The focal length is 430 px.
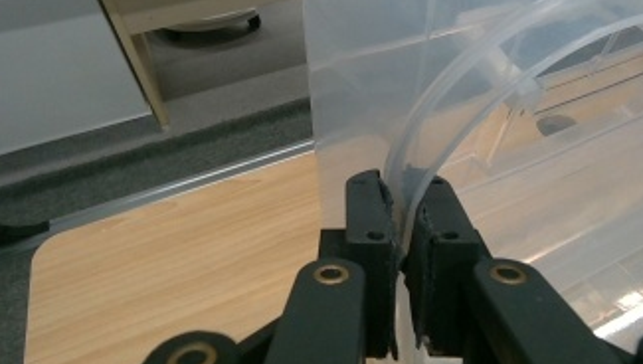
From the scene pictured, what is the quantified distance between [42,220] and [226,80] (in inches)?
28.61

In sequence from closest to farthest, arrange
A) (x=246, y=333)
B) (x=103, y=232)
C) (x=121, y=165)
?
(x=246, y=333) < (x=103, y=232) < (x=121, y=165)

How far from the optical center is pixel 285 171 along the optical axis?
451 millimetres

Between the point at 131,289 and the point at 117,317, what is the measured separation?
0.082 ft

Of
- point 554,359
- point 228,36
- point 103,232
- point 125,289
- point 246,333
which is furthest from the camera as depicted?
point 228,36

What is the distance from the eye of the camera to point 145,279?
14.82 inches

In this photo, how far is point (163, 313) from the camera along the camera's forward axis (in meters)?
0.35

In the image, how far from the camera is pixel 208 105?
58.18 inches

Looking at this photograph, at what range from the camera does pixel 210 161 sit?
131.6 cm

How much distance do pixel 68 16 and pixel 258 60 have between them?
668mm

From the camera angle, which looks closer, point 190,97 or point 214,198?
point 214,198

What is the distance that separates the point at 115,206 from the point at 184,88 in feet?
1.77

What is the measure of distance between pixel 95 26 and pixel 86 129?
33.2 centimetres

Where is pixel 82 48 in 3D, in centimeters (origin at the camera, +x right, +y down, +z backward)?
(-63.2, -35.4, -116.8)

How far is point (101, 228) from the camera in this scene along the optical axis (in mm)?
417

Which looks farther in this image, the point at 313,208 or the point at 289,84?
the point at 289,84

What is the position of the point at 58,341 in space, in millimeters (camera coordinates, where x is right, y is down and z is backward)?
(-204, 124, -344)

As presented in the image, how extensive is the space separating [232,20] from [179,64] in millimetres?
269

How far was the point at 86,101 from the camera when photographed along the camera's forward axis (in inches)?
50.16

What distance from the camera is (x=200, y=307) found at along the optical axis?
1.163 feet

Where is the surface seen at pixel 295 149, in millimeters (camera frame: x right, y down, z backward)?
(-75, -99, -1304)

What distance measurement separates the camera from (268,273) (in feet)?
1.22

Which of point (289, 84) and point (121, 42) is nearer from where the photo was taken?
point (121, 42)
